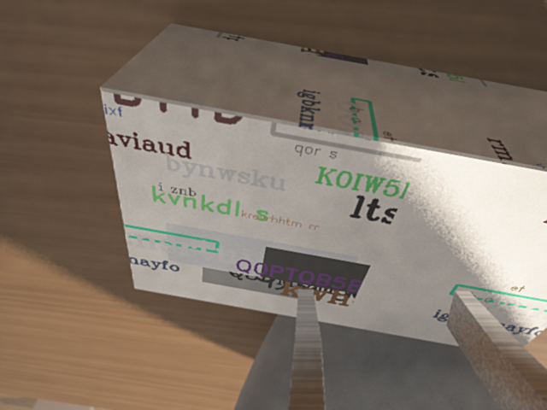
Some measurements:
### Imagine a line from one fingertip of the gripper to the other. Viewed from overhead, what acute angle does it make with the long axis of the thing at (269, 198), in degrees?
7

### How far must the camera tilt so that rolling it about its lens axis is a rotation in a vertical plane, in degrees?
49

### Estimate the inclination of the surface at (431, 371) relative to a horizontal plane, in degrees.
79

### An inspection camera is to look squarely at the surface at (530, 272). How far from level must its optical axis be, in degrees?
90

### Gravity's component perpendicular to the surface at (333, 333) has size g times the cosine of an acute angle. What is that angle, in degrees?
76

